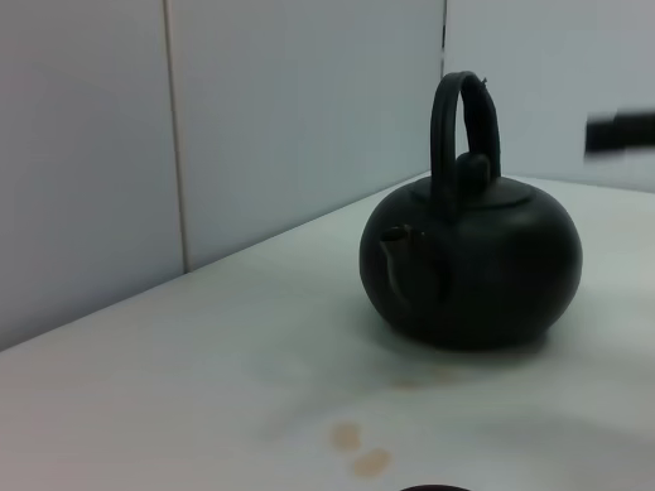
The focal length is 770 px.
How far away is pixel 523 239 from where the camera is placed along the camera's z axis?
1.335ft

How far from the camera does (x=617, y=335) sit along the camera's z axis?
46.5 centimetres

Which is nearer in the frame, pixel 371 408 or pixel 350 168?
pixel 371 408

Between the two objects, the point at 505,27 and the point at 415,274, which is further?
the point at 505,27

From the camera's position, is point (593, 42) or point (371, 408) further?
point (593, 42)

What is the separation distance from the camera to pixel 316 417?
1.262 ft

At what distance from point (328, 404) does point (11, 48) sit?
266 millimetres

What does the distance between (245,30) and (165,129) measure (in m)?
0.105

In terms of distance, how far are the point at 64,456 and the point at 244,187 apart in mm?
302

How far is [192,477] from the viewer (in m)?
0.342

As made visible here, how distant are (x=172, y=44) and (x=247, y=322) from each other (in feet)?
0.650

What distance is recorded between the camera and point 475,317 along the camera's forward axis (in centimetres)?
40.2

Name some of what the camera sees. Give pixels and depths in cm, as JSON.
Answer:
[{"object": "teapot", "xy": [471, 259], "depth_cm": 39.7}, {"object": "drops", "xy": [367, 461], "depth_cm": 34.9}]

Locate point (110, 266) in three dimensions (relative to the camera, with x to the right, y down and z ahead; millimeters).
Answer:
(-147, 15, 528)

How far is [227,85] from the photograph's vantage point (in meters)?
0.582

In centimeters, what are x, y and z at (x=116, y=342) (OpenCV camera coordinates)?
(-12.8, 5.9, 47.3)

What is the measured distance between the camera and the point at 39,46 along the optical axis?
0.454m

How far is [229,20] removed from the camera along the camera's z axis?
1.871ft
